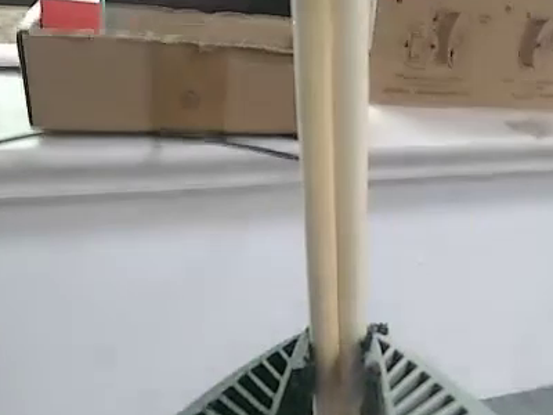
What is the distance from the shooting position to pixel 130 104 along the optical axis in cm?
34.5

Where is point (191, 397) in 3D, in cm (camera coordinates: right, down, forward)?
(-6.4, 14.2, 46.6)

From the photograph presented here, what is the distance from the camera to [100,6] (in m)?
0.358

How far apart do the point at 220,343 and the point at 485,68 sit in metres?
0.284

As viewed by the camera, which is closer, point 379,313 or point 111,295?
point 111,295

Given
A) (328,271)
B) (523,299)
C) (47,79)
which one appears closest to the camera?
(328,271)

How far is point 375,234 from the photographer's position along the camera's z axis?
45.7 centimetres

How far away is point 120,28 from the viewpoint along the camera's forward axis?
43.0 centimetres

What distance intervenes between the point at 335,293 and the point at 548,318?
49.0 centimetres

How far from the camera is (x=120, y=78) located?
33.7 cm

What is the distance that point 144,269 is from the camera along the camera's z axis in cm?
41.5

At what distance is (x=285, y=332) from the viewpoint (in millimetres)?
469

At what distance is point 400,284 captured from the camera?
48.3 cm

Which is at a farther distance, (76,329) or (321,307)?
(76,329)

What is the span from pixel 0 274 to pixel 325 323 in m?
0.313

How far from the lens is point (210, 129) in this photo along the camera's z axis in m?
0.361

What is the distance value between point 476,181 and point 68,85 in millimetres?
289

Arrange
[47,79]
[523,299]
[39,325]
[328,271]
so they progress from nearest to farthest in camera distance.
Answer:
[328,271] < [47,79] < [39,325] < [523,299]

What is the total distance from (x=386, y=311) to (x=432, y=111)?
6.29 inches

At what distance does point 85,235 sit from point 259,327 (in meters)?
0.141

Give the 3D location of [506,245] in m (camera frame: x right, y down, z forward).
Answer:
(0.189, 0.031, 0.499)

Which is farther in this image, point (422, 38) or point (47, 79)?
point (422, 38)

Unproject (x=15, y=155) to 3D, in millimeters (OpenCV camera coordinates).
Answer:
(-132, -26, 336)
